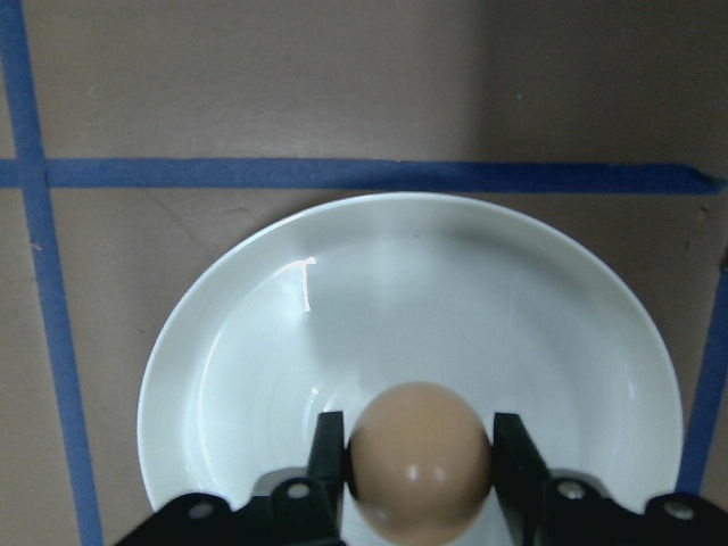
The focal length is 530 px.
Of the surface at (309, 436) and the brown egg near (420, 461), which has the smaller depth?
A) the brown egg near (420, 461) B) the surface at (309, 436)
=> A) the brown egg near (420, 461)
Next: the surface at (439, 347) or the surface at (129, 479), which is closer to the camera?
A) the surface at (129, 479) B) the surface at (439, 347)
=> B) the surface at (439, 347)
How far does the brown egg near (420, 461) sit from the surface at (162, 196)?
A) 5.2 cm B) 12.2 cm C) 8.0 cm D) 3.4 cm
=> B) 12.2 cm
